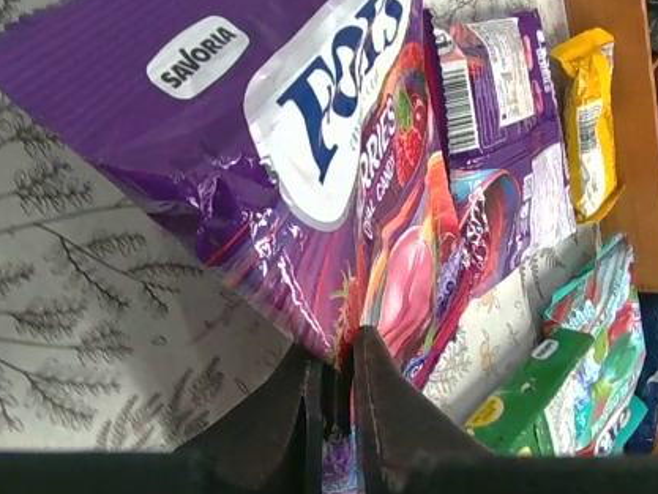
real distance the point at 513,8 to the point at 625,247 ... 0.194 m
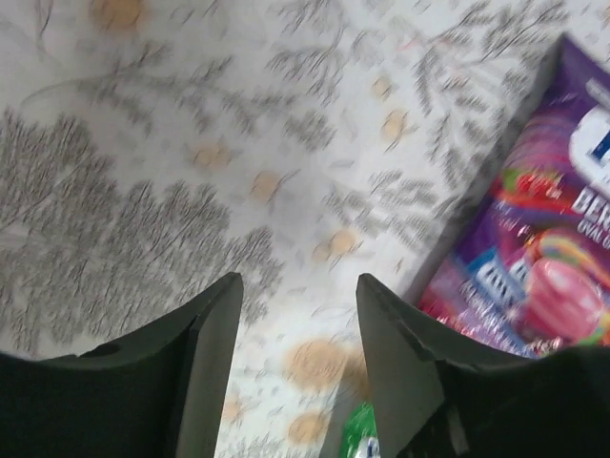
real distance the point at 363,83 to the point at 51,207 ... 0.149 m
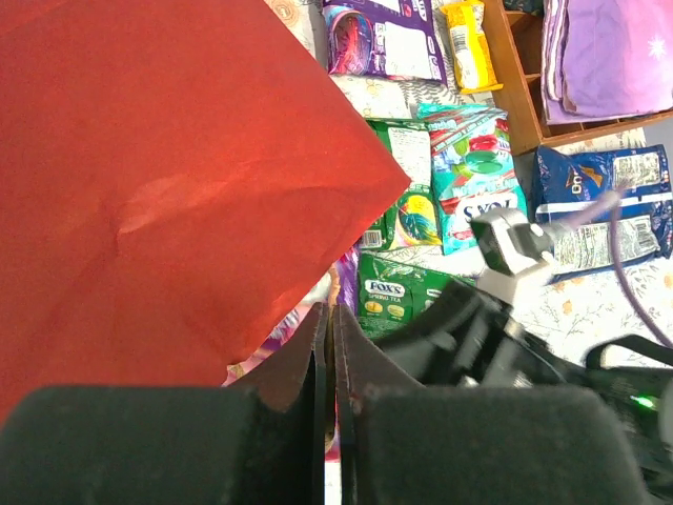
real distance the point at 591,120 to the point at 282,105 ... 0.475 m
